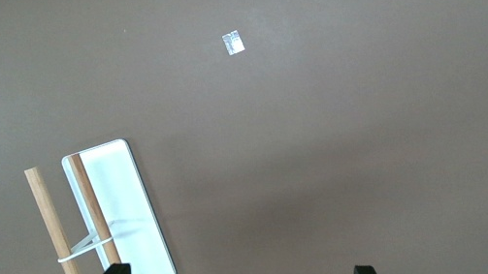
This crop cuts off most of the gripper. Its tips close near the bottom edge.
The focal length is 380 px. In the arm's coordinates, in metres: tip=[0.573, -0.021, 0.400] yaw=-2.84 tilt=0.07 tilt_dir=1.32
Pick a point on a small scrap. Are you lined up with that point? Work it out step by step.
Small scrap: pixel (232, 43)
Going straight down, the gripper lands at: (271, 131)
Offset right in the picture ≈ -0.055 m
Offset up in the picture ≈ 0.132 m
Picture right, in the arm's axes = (cos(yaw), sin(yaw)) = (cos(-2.84), sin(-2.84)) = (-0.955, -0.297)
Picture up, in the arm's axes = (-sin(yaw), cos(yaw)) = (0.297, -0.955)
Move = offset right × picture right + offset up × picture up = -0.055 × (-0.955, -0.297) + 0.132 × (0.297, -0.955) = (0.092, -0.110) m
Goal = tip + move = (0.573, -0.021) + (0.092, -0.110) = (0.665, -0.131) m
Length of the move = √(0.092² + (-0.110)²) = 0.143 m
Lined up (within 0.02 m)? 0.143 ≥ 0.02, so no
